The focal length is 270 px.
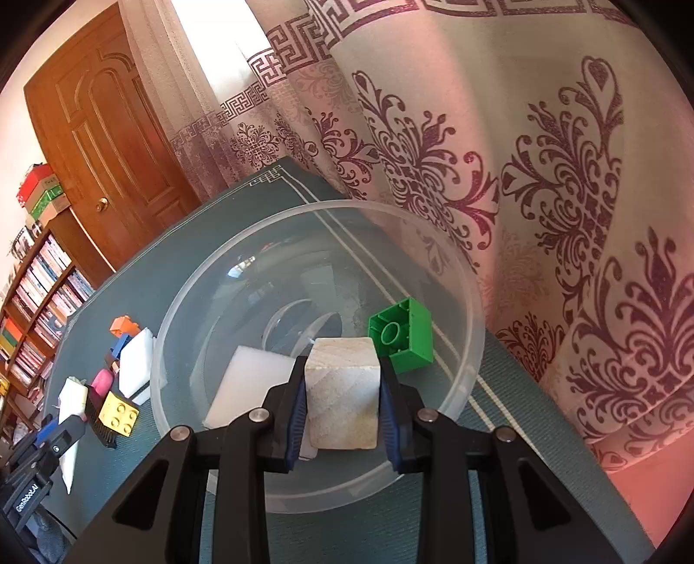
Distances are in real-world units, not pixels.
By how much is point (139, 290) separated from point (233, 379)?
0.347 meters

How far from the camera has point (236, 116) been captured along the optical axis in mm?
464

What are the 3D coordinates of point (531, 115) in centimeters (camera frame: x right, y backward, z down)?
(9.3, -8.3, -9.0)

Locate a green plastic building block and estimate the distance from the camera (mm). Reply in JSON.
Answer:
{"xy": [404, 336], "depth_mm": 133}

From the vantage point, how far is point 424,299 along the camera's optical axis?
0.572 feet

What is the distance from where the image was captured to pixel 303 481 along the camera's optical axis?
0.108 meters

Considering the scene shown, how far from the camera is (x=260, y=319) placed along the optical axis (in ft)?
0.651

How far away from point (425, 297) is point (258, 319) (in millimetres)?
125

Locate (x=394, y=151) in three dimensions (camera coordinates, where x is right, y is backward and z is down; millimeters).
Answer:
(30, -139, -86)

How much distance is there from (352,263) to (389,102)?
0.129 m

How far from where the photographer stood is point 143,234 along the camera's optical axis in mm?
1104

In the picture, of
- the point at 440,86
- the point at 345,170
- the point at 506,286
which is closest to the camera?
the point at 440,86

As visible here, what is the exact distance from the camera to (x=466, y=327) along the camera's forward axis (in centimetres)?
11.7

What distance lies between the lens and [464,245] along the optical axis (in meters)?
0.135

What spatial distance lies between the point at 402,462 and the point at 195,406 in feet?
0.498

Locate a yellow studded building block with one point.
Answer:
[119, 412]

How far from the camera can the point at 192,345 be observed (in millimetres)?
189

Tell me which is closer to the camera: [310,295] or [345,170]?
[310,295]

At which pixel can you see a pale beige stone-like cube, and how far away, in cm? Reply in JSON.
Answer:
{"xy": [343, 399], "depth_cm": 10.0}

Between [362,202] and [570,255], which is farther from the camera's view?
[362,202]
